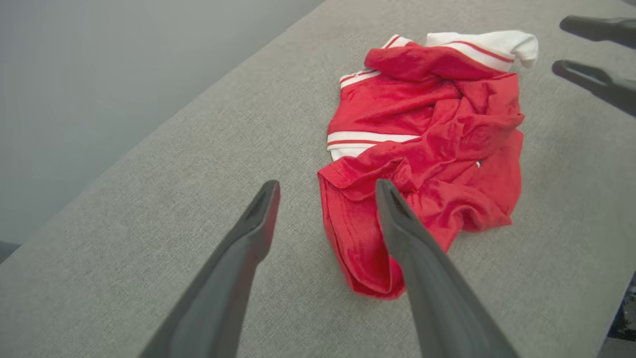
Measure the surface at <351, 232> to the surface at <97, 290>, straight line. (Unit: centimeters) A rough figure will do. Answer in JSON. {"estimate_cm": 24}
Which is at less depth: the surface at <446, 47> or the surface at <351, 232>? Answer in JSON. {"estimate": "surface at <351, 232>"}
distance the surface at <379, 133> and the surface at <351, 222>
(Unit: centimeters) A rough figure will do. Answer in JSON. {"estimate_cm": 10}
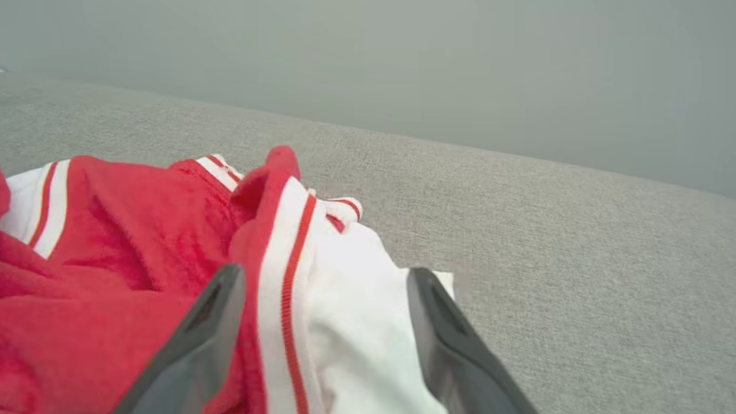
Measure the surface at <452, 91> to the surface at <509, 38>, straight line. (Unit: centimeters) A rough figure will do. Answer in JSON. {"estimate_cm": 8}
Which is at less depth: the surface at <466, 350> or the surface at <314, 185>? Answer in JSON. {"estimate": "surface at <466, 350>"}
distance the surface at <440, 246> and the surface at <57, 26>
(Unit: centimeters) A rough figure will do. Answer in JSON. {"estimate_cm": 68}
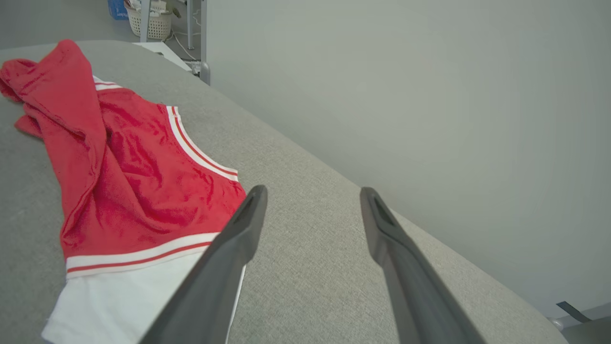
Measure the surface at <440, 180> to the surface at <290, 174>, straight line. (Unit: centimeters) A rough figure will do. Answer in JSON. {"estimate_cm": 33}
Which is at less depth: the surface at <487, 158> or the surface at <182, 258>? Answer in JSON. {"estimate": "surface at <182, 258>"}
distance the surface at <324, 86> and the surface at <125, 233>
(Unit: centimeters) A rough figure will do. Answer in JSON. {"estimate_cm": 47}
